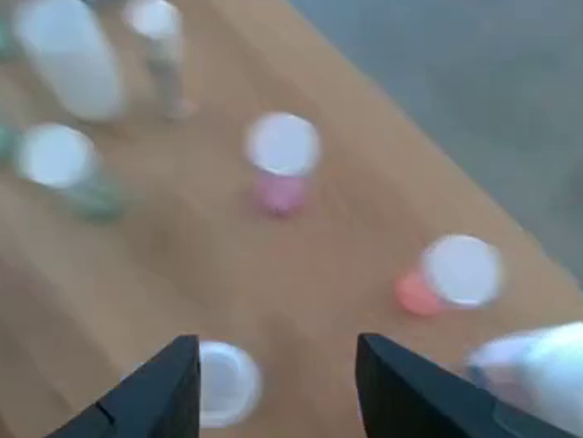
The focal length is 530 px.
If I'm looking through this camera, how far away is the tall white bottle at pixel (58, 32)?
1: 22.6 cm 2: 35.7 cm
1
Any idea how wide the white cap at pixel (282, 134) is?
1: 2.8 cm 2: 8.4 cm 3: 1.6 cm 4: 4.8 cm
1
